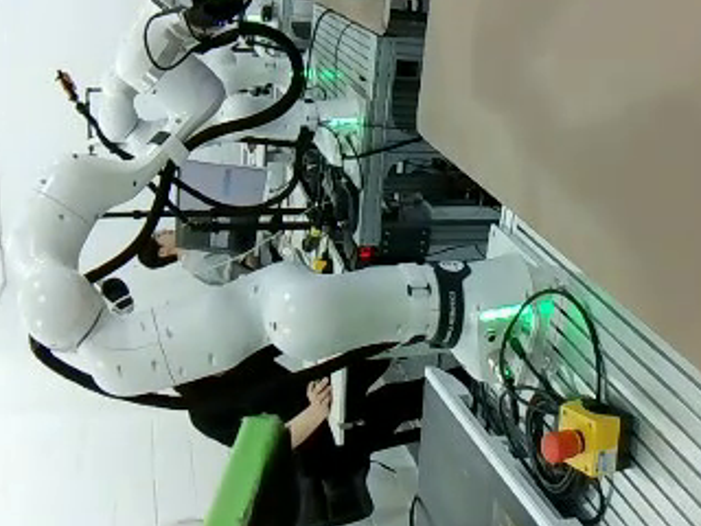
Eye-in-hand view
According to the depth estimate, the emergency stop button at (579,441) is 89.2 centimetres from the camera.
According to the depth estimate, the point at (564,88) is 77.4 centimetres from the camera.
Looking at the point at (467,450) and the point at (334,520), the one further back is the point at (334,520).
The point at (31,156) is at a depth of 442.0 centimetres.
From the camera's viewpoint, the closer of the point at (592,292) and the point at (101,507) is the point at (592,292).
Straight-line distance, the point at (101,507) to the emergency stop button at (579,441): 221.8 centimetres.
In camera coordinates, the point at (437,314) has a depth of 110.5 centimetres.
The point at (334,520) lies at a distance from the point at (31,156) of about 275.4 centimetres.
